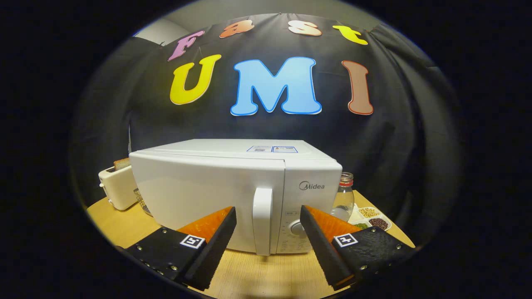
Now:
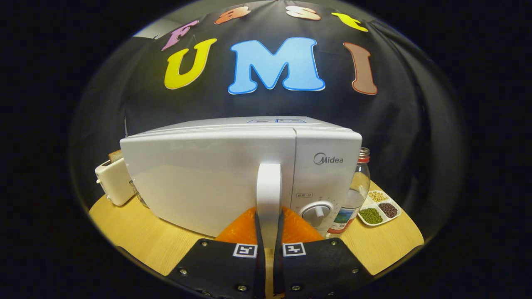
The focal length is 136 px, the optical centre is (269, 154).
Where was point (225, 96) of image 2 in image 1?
[227, 117]
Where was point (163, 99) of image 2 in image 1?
[169, 112]
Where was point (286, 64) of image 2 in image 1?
[285, 86]
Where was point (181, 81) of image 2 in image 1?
[186, 97]
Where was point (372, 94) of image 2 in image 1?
[368, 113]
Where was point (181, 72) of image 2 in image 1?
[186, 88]
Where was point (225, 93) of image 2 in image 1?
[228, 113]
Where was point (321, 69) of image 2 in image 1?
[318, 90]
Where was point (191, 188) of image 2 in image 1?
[197, 203]
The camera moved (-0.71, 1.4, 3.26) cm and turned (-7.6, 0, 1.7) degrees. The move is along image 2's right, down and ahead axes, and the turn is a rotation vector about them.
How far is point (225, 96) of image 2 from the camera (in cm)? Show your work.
Match in image 1: (227, 117)
Lens distortion: too large to triangulate
Estimated depth ~ 45.0 cm
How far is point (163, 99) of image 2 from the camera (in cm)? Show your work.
Match in image 1: (169, 112)
Lens distortion: too large to triangulate
Estimated depth ~ 45.2 cm
